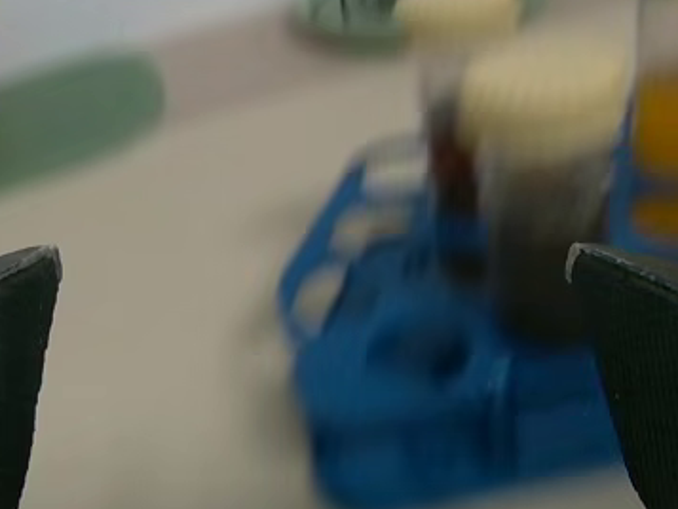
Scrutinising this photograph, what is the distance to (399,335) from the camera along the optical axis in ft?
0.711

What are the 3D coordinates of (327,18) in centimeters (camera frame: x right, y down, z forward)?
(-0.8, -16.7, 52.5)

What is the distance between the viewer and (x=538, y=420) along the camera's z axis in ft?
0.677

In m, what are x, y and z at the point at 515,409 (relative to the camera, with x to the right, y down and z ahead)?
(0.044, 0.039, 0.202)

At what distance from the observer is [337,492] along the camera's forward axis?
0.725 ft

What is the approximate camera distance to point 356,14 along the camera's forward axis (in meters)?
0.519

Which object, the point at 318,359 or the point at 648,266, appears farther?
the point at 318,359

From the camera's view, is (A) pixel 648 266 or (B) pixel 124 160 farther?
(B) pixel 124 160

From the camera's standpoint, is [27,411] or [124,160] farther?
[124,160]

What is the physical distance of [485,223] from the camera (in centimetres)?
19.4

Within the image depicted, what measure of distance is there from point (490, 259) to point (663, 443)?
11.4cm

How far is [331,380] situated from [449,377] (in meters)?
0.030

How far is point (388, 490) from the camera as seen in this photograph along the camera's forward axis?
219 millimetres

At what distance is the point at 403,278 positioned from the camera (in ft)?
0.771

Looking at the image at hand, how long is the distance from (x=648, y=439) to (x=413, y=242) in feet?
0.537

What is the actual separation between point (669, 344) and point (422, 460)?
0.492 feet

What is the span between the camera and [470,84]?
17.2 cm

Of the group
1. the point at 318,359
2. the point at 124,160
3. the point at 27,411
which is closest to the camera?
the point at 27,411

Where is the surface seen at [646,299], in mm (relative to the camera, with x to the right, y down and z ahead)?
(34, 5, 88)

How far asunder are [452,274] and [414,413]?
2.15 inches

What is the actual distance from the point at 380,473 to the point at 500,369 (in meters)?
0.051

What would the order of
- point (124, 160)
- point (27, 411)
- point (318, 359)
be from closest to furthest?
point (27, 411)
point (318, 359)
point (124, 160)

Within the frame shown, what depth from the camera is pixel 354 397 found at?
19.8cm
